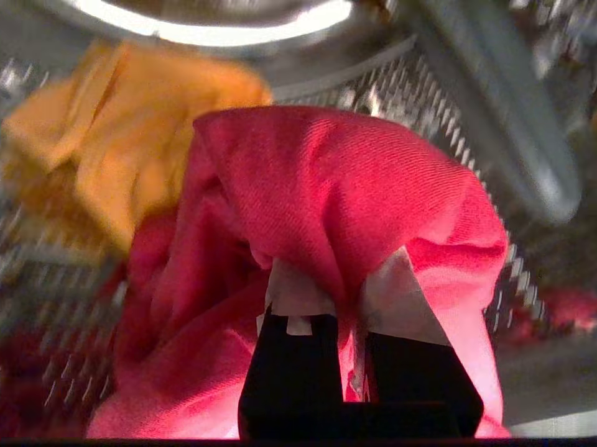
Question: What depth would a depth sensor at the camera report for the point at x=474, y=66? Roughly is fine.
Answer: 32 cm

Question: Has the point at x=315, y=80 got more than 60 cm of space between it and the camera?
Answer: no

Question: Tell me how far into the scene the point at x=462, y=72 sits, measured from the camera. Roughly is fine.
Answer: 33 cm

